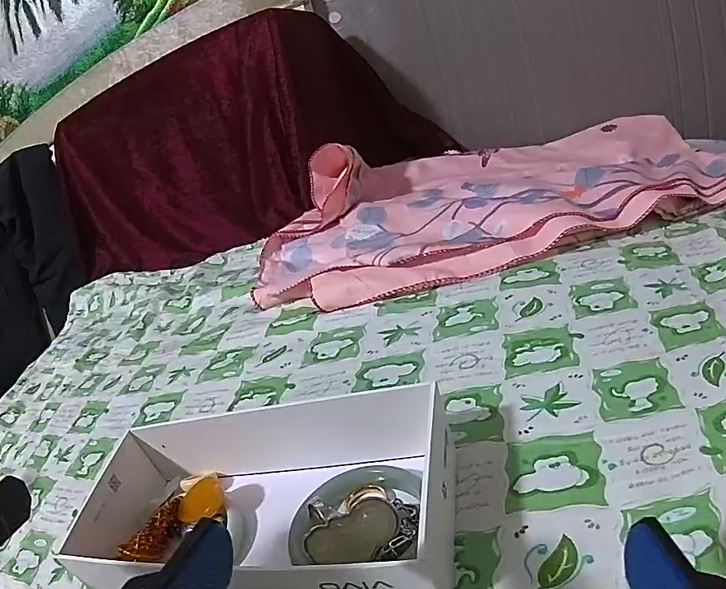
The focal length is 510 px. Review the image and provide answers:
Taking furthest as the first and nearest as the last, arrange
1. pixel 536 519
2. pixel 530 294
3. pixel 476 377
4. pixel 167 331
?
pixel 167 331, pixel 530 294, pixel 476 377, pixel 536 519

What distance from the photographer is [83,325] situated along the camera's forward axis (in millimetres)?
653

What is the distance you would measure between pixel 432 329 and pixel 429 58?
0.530m

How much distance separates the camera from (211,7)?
0.687m

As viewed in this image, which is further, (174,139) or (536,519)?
(174,139)

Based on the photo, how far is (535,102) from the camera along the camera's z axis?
0.694 metres

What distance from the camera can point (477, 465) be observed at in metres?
0.224

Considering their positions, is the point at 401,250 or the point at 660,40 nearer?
the point at 401,250

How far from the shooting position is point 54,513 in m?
0.294

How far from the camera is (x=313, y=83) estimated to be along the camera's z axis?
0.589 metres

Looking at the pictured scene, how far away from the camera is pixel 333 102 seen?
0.623 meters

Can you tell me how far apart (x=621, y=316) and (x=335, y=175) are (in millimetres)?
391

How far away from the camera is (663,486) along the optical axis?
175mm

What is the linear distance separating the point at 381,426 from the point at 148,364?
12.03 inches

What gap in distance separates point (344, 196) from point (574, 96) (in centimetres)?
38.5

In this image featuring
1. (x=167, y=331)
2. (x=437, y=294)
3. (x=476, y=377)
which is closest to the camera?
(x=476, y=377)

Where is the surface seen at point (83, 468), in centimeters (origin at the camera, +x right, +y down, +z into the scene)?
(-21.9, 12.1, 33.2)

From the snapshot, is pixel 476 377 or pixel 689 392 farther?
pixel 476 377

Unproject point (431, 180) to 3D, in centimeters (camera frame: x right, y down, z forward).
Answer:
(8.7, -15.3, 66.0)

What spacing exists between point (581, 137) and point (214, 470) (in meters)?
0.643

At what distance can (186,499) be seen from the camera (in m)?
0.244

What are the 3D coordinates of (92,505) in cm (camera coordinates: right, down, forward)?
(-14.8, 10.3, 22.5)

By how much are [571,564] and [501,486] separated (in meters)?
0.053
